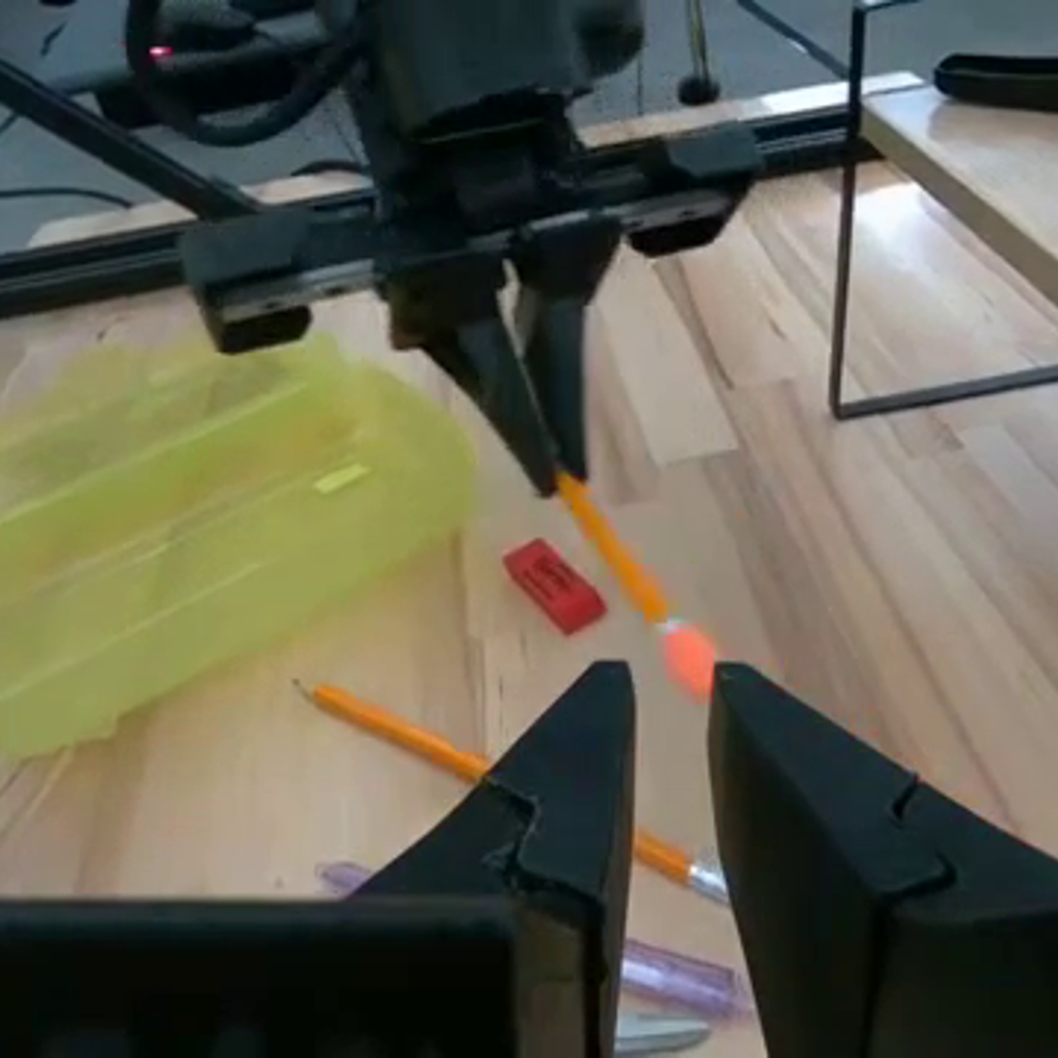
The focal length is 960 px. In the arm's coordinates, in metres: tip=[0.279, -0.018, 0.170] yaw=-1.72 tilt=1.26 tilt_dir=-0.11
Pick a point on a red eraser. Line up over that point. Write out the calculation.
Red eraser: pixel (551, 583)
Spot straight below the gripper: below the image
Error right in the image: about -0.047 m
Error up in the image: about 0.215 m
Image right, in the arm's axes = (cos(yaw), sin(yaw)) = (cos(-1.72), sin(-1.72)) = (-0.149, -0.989)
Image up, in the arm's axes = (-sin(yaw), cos(yaw)) = (0.989, -0.149)
Move = error right * image right + error up * image up = -0.047 * (-0.149, -0.989) + 0.215 * (0.989, -0.149) = (0.220, 0.014) m
New position = tip + move = (0.279, -0.018) + (0.220, 0.014) = (0.499, -0.004) m
Distance to move = sqrt(0.220^2 + 0.014^2) = 0.220 m
Already lined up (within 0.02 m)? 0.220 >= 0.02, so no
